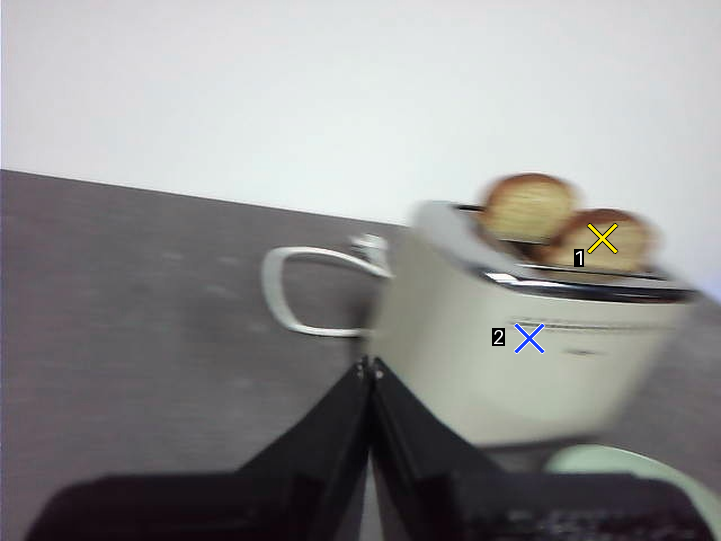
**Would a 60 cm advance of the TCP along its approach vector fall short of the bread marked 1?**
nope

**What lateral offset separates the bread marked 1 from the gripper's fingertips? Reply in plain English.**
Roughly 17.8 cm right.

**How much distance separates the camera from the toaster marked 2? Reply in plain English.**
Looks like 37.9 cm.

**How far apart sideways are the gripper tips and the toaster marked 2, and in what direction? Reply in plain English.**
Close to 11.9 cm right.

